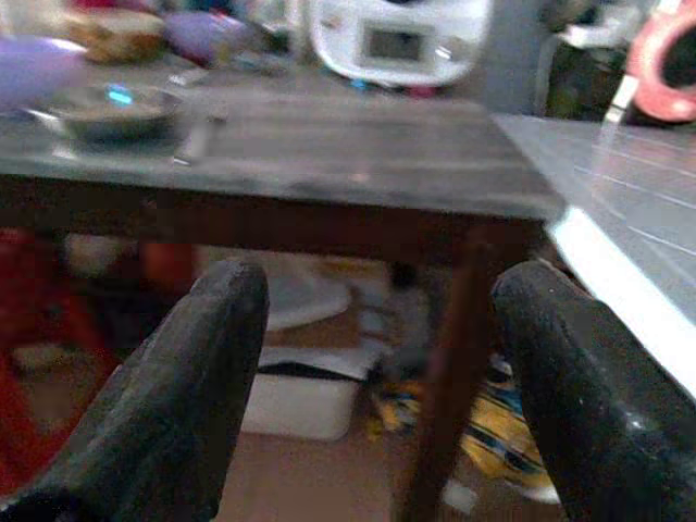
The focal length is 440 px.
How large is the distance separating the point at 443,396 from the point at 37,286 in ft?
2.377

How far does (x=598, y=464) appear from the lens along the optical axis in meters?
0.062

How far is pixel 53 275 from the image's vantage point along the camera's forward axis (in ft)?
2.657

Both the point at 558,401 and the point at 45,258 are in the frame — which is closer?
the point at 558,401

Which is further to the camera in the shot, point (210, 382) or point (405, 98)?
point (405, 98)

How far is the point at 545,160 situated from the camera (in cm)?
48.5

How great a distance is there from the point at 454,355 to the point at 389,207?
0.217 meters

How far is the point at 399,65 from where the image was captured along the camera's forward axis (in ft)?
2.252

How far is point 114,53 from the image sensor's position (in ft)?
2.348

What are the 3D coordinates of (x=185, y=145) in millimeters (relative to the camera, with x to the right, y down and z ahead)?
(-162, -107, 430)

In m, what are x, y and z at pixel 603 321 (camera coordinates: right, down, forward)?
(0.042, 0.011, 0.072)

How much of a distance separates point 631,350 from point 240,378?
0.213ft

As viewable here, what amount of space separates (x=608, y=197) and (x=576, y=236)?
68 mm

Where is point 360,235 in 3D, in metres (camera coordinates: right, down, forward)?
(0.010, -0.018, 0.427)

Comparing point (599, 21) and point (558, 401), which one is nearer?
point (558, 401)

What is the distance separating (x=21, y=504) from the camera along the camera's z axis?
0.046 metres

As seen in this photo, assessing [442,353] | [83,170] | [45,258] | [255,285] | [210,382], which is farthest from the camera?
[45,258]

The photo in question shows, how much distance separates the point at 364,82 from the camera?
708 mm

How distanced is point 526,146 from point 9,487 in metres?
0.978

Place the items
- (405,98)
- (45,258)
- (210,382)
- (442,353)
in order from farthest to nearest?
1. (45,258)
2. (405,98)
3. (442,353)
4. (210,382)

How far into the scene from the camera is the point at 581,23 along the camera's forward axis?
750 millimetres

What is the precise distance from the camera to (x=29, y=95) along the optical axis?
1.450ft

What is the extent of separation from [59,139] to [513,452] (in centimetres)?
78.6
